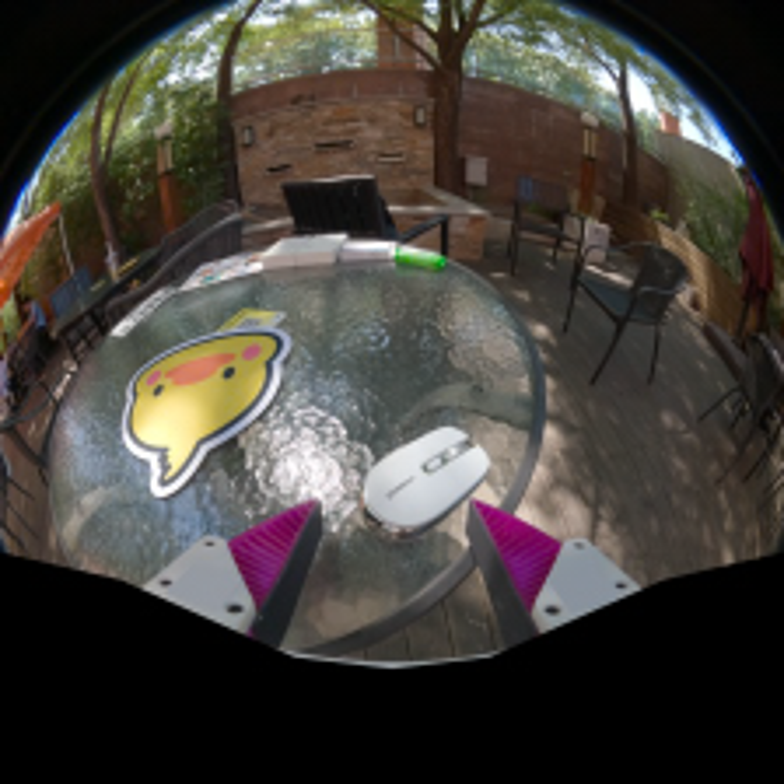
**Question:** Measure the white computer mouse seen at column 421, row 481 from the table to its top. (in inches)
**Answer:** It stands 0.9 in high.

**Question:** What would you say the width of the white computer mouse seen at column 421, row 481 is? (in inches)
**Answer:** Something like 2.2 in.

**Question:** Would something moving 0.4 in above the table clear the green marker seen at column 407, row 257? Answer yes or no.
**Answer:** No

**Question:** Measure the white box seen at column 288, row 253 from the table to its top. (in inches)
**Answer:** Its top is 1.2 in up.

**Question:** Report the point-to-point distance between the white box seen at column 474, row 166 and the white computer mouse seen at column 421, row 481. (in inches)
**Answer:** Close to 181.9 in.

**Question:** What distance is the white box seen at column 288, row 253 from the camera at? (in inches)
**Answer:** I'd say 20.7 in.

